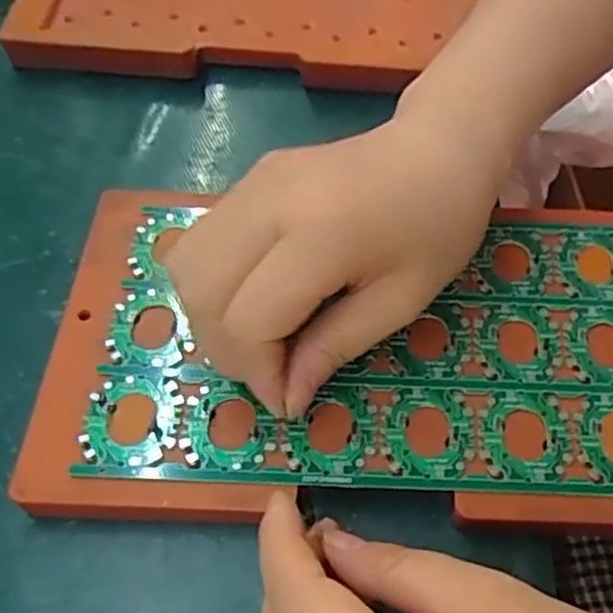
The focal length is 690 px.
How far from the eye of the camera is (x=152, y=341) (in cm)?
26.7

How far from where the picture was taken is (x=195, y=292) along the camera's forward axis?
0.726ft

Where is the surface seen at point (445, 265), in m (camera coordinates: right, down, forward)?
(0.048, -0.013, 0.236)

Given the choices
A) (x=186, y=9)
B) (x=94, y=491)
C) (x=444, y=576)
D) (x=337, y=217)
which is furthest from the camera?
(x=186, y=9)

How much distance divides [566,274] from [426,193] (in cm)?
8.7

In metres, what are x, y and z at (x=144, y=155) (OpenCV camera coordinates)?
(-0.073, -0.068, 0.346)

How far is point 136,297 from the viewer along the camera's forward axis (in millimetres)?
280

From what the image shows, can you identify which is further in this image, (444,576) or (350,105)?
(350,105)

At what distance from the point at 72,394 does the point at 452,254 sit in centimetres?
14.2

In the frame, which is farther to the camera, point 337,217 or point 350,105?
point 350,105

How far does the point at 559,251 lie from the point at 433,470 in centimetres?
11.3

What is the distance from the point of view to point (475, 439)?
23.4 cm

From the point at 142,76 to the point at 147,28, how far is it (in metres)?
0.03

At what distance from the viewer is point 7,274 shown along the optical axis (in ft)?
1.02

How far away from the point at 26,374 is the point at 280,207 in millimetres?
132

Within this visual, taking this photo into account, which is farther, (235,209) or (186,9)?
(186,9)

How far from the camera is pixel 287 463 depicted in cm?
23.4

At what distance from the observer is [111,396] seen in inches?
9.98

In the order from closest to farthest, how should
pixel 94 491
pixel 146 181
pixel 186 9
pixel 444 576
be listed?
pixel 444 576, pixel 94 491, pixel 146 181, pixel 186 9

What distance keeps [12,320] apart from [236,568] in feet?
0.46

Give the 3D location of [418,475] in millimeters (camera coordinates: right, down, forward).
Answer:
(38, 58, 228)

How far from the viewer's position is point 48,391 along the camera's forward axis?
254 millimetres

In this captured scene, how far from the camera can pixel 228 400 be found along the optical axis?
0.25 metres
